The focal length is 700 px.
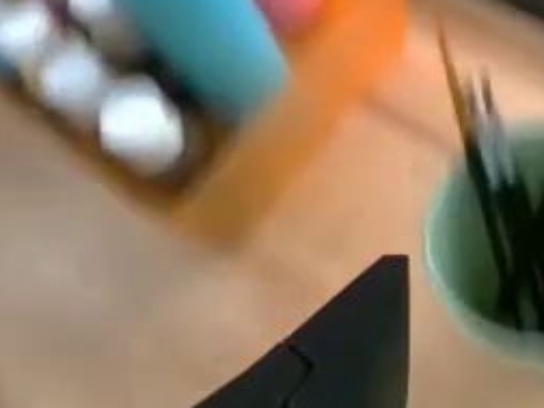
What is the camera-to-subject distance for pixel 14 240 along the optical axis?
424 millimetres

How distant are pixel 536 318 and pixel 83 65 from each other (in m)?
0.217

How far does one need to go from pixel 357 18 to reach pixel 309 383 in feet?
0.963

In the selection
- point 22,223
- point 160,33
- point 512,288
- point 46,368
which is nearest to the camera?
point 512,288

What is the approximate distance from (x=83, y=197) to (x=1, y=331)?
0.261 feet

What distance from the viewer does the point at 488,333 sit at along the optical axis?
21.3 centimetres

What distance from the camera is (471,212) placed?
24.4cm

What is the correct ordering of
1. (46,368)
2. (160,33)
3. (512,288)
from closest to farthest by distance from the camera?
(512,288), (160,33), (46,368)

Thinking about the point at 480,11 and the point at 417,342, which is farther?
the point at 480,11

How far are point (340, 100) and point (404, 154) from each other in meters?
0.045

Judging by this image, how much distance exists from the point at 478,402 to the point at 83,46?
0.807ft

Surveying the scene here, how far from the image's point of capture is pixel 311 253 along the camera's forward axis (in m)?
0.358

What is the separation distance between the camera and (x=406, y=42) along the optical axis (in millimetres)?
392

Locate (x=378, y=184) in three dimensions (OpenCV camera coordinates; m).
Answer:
(0.056, -0.010, 0.361)

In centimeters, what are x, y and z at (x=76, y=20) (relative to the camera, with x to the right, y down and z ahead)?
(-9.5, -9.2, 37.0)

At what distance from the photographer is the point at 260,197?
360 millimetres

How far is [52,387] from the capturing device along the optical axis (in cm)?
37.8

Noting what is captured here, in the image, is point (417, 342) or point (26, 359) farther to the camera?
point (26, 359)

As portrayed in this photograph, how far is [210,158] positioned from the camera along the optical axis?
36.7 centimetres

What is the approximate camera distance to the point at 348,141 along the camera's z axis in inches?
14.86

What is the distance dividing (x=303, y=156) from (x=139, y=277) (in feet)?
0.346

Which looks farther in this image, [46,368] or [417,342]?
[46,368]

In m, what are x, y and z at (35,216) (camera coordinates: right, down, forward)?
(-0.128, 0.006, 0.427)
